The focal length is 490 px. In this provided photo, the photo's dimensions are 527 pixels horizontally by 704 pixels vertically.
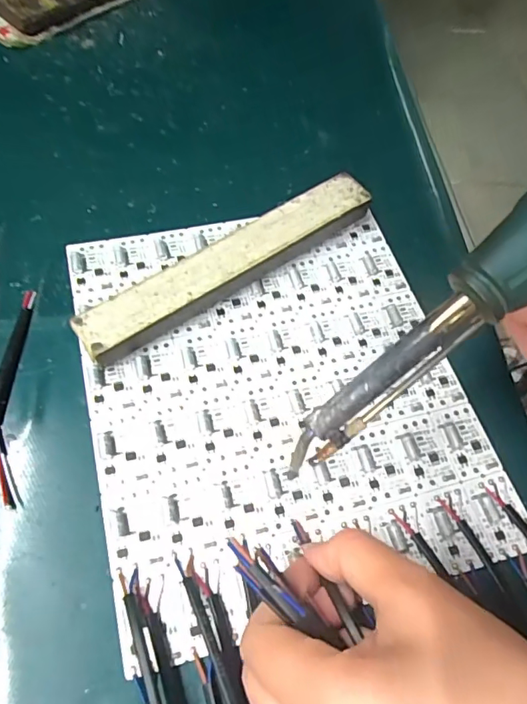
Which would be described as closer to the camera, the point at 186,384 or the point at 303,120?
the point at 186,384

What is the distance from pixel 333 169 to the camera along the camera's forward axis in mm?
372

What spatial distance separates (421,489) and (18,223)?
0.29 metres

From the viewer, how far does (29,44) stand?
397 millimetres

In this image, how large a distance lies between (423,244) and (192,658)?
370 mm

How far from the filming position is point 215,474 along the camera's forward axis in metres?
0.25

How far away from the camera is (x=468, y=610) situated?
0.536 ft

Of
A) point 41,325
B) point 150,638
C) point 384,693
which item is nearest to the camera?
point 384,693

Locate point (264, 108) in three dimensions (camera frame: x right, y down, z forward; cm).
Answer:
(0.0, -19.3, 39.4)

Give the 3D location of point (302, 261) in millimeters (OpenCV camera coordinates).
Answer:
(25, -59, 319)

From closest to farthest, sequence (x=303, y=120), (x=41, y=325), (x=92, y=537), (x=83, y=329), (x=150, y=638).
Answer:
(x=150, y=638) → (x=92, y=537) → (x=83, y=329) → (x=41, y=325) → (x=303, y=120)

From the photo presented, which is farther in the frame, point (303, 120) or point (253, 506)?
point (303, 120)

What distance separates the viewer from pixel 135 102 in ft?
1.27

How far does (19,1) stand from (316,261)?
0.34 meters

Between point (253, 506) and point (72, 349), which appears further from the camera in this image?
point (72, 349)

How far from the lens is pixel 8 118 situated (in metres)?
0.36

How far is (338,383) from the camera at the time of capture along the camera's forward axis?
277mm

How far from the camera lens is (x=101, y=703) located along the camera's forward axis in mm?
195

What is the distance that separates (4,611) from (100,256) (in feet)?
0.66

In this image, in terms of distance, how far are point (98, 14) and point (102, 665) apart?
0.49 m

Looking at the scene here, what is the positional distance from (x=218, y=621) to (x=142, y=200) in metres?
0.26

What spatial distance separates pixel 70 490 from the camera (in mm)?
238

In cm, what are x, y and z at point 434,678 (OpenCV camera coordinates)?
(5.2, 9.8, 14.4)
